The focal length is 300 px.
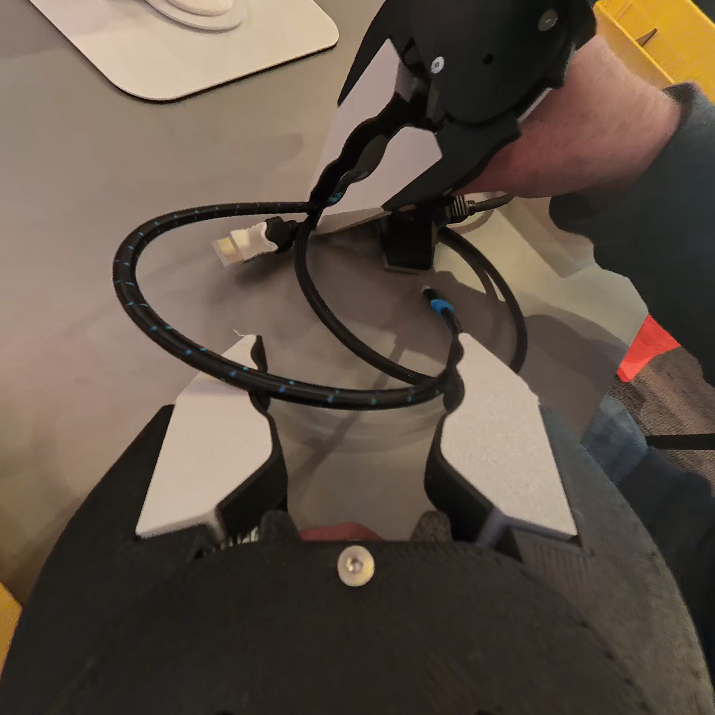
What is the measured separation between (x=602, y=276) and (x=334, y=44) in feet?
1.175

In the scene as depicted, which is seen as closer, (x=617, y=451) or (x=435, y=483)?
(x=435, y=483)

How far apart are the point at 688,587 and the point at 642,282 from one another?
208 millimetres

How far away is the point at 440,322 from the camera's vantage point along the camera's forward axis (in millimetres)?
237

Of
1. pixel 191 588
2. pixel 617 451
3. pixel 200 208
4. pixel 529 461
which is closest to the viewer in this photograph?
pixel 191 588

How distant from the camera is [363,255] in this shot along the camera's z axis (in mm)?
235

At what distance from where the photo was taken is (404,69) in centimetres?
15.1

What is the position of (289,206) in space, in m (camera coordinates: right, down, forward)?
(-0.044, -0.100, 0.197)

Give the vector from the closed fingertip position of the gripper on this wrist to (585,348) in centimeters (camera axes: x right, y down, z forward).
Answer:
(20.8, 0.2, 13.1)

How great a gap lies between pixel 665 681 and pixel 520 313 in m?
0.246

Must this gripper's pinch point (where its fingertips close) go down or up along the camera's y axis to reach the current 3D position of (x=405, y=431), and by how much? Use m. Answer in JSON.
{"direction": "down", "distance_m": 0.060}

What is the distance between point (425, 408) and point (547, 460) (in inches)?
5.58

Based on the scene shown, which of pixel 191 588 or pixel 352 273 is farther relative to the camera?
pixel 352 273

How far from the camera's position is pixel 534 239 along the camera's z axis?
299 millimetres

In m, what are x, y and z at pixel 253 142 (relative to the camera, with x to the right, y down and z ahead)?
(-0.082, -0.169, 0.236)

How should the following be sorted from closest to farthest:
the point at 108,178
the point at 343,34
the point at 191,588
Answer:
the point at 191,588 < the point at 108,178 < the point at 343,34

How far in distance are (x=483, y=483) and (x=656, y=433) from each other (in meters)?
1.716

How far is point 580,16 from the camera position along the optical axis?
11.0cm

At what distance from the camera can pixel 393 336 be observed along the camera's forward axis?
0.221 m

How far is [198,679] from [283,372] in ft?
0.518

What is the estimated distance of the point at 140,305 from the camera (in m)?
0.098

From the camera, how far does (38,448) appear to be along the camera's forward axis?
0.479 ft

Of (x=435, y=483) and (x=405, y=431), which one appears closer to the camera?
(x=435, y=483)

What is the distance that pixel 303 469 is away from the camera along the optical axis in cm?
17.7

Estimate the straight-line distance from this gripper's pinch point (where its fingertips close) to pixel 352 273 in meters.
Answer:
0.100

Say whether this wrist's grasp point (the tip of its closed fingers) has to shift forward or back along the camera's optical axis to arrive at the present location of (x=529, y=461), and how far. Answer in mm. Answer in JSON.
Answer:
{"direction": "back", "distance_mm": 73}

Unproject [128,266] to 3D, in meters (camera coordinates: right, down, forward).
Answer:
(-0.084, -0.033, 0.109)
